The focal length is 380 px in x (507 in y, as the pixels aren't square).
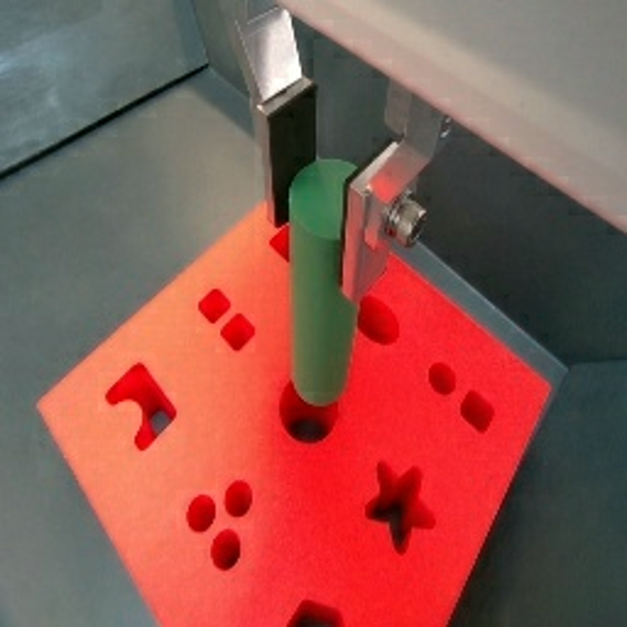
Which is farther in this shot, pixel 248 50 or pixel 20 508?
pixel 20 508

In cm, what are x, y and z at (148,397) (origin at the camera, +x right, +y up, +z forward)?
(-11.1, -4.5, 26.7)

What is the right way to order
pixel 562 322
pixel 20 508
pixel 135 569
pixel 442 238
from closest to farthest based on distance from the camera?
pixel 135 569 → pixel 20 508 → pixel 562 322 → pixel 442 238

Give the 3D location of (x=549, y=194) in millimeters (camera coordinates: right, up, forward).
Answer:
(173, 63, 269)

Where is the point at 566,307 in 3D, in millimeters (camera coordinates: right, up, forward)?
(202, 4, 293)

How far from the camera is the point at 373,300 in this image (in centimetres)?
27.7

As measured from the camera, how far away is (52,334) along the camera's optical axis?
0.313m

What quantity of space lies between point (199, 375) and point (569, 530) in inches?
8.95

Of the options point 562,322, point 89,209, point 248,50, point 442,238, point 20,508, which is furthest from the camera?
point 89,209

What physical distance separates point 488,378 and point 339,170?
161 mm

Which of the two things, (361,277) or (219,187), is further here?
(219,187)

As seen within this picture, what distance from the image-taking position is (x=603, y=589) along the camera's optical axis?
0.186 meters

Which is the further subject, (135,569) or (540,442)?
(540,442)

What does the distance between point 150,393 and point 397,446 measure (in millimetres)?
169

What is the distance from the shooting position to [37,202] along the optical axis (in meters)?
0.384

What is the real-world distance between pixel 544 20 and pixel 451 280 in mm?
309

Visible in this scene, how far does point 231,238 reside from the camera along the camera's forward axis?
0.297 m

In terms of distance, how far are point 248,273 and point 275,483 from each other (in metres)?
0.119

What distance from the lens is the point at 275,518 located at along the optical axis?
204mm

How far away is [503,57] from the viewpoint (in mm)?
62

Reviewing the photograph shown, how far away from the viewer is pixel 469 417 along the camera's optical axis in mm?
255

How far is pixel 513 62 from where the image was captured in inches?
2.40

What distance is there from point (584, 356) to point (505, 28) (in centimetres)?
31.0
